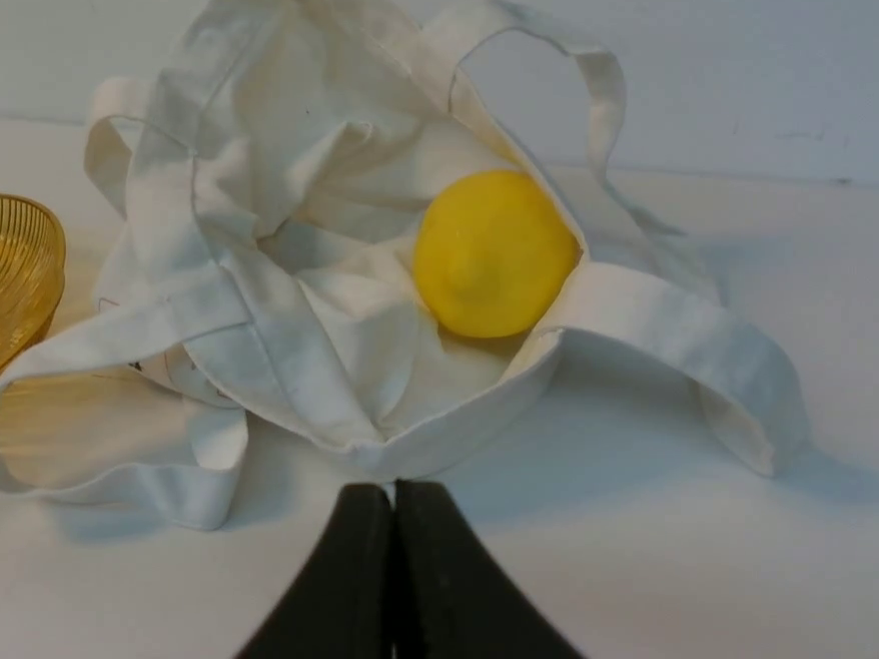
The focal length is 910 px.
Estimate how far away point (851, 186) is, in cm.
54.9
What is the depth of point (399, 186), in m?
0.50
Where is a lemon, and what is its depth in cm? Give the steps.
Location: (498, 249)
Endpoints: (425, 305), (555, 207)
Apparent span = √((555 - 425)² + (305 - 207)²) = 163 px
Actual span ≈ 6.1 cm
Depth = focal length · actual span / apparent span = 910 · 6.1 / 163 = 34.1 cm
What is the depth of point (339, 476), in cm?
35.0
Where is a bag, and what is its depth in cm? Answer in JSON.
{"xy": [310, 116], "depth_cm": 46.8}
